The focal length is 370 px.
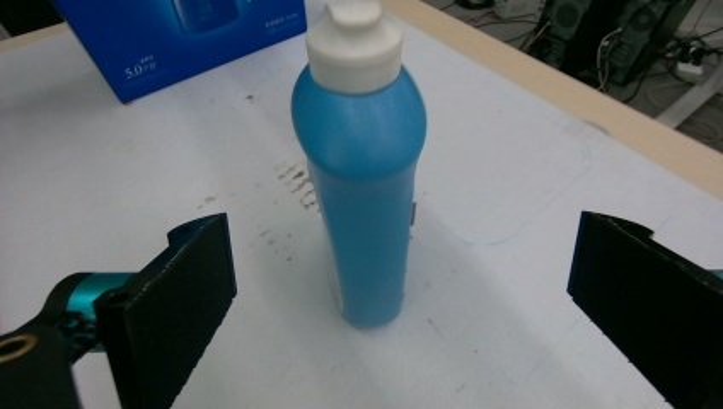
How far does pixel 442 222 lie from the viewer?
304 millimetres

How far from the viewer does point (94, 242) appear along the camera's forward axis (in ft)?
0.989

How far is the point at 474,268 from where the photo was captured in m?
0.279

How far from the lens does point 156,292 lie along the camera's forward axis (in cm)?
6.6

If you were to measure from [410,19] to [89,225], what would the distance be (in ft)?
1.543

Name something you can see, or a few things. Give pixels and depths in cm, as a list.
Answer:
- bottle (364,171): 12.9 cm

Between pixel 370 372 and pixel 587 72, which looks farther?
pixel 587 72

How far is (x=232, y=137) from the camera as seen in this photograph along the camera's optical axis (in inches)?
14.75

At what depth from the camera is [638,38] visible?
1.433 meters

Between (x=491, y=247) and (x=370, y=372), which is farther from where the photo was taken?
(x=491, y=247)

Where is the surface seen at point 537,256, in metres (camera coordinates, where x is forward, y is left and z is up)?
(0.283, -0.136, -0.040)

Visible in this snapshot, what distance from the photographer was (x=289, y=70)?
44.3 cm

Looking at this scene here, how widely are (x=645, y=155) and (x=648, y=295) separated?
36.1cm

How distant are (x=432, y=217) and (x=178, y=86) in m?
0.335

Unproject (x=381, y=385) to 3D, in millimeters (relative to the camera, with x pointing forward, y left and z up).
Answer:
(231, -13, -114)

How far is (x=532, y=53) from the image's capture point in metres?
1.596

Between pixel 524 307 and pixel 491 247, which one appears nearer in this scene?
pixel 524 307

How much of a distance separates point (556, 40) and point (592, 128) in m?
1.370
